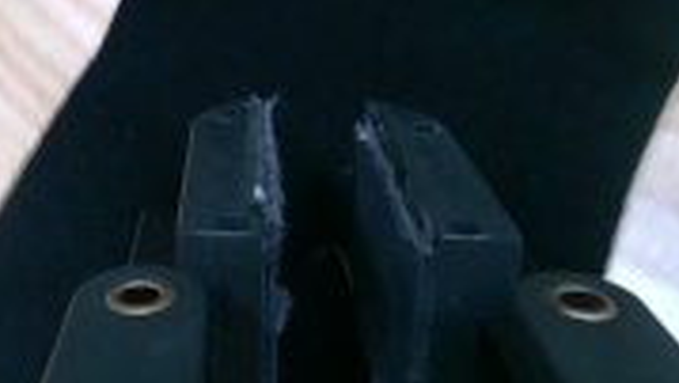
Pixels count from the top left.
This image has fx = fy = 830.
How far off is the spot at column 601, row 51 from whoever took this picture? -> 0.11 m
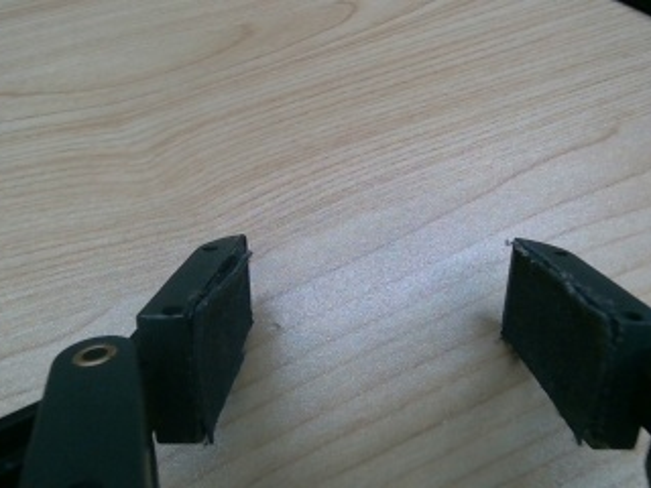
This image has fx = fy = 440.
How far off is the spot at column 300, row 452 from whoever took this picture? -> 0.09 m
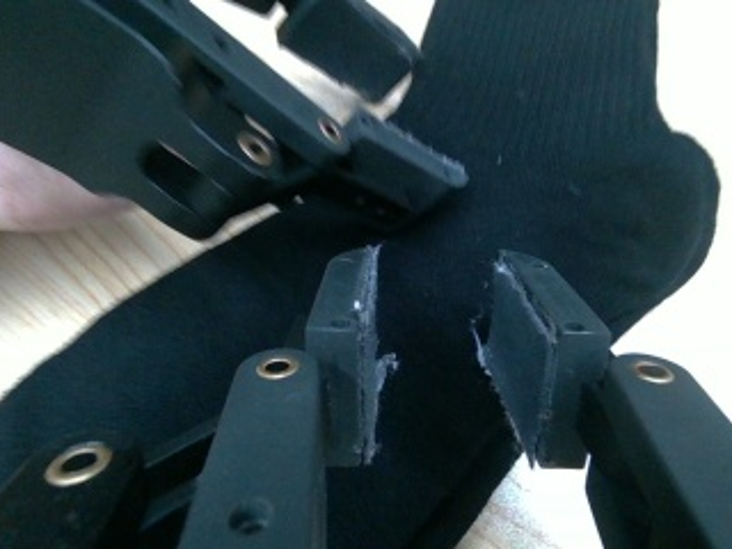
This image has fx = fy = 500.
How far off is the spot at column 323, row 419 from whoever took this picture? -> 0.07 m
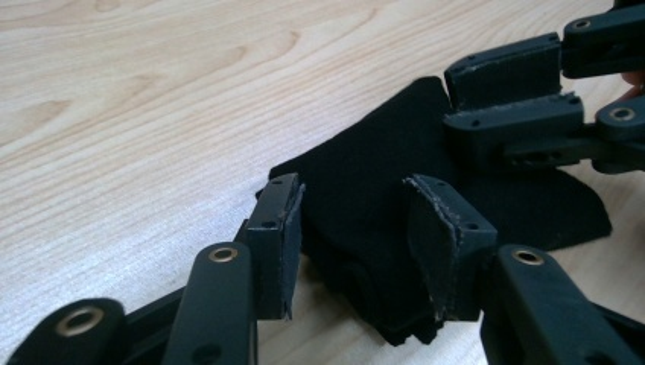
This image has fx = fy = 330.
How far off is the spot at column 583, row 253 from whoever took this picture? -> 0.15 m
